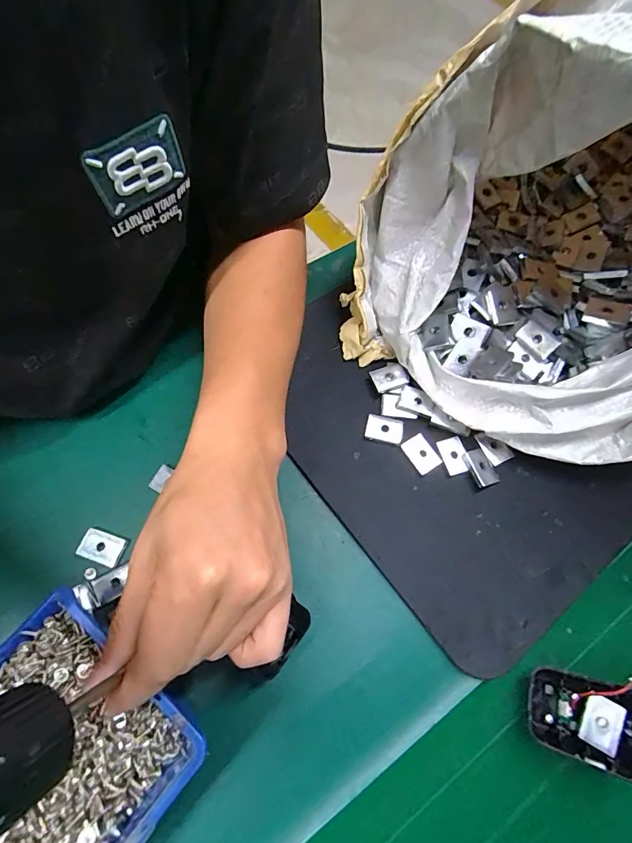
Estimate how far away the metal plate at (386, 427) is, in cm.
31.7
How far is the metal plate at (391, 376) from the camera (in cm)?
32.8
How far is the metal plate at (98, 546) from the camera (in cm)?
28.0
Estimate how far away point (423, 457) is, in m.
0.308
